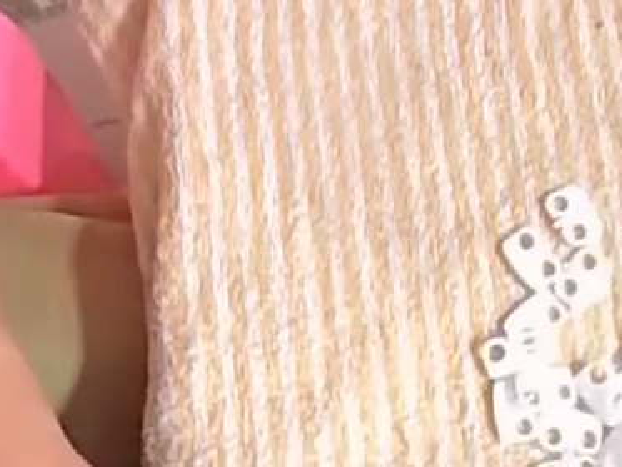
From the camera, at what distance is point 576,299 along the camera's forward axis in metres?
0.327

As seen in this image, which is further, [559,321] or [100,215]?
[100,215]

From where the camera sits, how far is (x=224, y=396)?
32.1cm

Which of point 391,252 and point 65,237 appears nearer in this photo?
point 391,252

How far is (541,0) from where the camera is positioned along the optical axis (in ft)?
1.162

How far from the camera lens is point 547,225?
1.087ft

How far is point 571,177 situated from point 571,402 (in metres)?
0.069

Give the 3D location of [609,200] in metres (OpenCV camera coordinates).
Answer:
(0.092, -0.010, 0.335)

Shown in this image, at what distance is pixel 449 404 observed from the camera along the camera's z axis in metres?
0.319

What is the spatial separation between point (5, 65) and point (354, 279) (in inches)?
5.61

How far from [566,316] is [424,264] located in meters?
0.045

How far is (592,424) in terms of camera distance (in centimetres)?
31.6

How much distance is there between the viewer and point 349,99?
0.344 meters

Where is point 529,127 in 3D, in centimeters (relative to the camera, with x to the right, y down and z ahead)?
(6.8, -3.3, 34.2)

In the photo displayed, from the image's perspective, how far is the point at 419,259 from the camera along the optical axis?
1.087 ft

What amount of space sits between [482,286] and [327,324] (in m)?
0.048

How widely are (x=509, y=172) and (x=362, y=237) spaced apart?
50 mm

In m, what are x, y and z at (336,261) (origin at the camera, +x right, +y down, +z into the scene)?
(0.008, 0.008, 0.332)

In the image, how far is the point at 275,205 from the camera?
33.5cm

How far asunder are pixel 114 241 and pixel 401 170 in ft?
0.334

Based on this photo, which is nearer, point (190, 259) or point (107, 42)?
point (190, 259)
